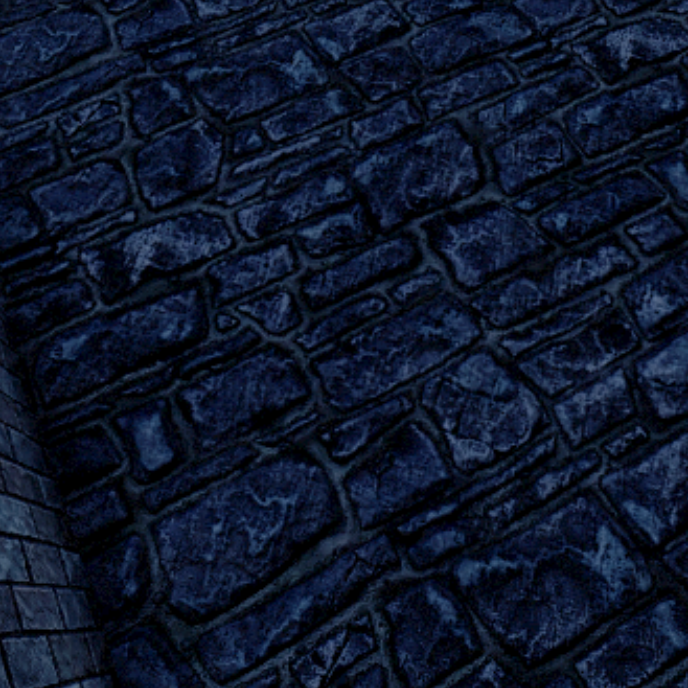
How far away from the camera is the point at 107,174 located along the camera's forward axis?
4104 millimetres

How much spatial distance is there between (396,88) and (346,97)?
341mm

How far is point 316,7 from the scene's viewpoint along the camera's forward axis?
4.61 m

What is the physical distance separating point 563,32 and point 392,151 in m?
1.60

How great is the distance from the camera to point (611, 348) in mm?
3678

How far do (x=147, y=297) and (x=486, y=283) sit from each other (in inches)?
76.1

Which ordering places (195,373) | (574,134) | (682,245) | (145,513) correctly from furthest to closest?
(574,134) → (682,245) → (195,373) → (145,513)

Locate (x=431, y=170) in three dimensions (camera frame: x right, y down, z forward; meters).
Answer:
(0.55, -1.09, 4.10)

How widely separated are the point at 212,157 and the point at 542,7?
260 centimetres

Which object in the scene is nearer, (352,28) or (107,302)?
(107,302)

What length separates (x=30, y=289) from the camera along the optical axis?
3.83 m

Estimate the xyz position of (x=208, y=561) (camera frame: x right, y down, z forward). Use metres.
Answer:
(-0.65, 1.03, 3.30)

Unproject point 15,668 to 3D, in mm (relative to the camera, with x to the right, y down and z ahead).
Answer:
(-1064, 1044, 2277)

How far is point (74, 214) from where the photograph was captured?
13.1 ft

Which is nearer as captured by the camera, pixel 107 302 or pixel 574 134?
pixel 107 302

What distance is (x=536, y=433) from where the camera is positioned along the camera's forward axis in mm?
3510

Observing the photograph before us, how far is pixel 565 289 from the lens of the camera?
3.81 m

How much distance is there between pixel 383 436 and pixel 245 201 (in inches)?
64.8

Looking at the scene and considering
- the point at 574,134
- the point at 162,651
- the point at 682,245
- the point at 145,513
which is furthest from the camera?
the point at 574,134

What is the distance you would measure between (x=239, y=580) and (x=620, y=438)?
205 cm

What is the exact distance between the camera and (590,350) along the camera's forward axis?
12.1ft

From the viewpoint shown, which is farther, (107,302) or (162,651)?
(107,302)

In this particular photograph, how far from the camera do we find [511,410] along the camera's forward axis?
3555mm
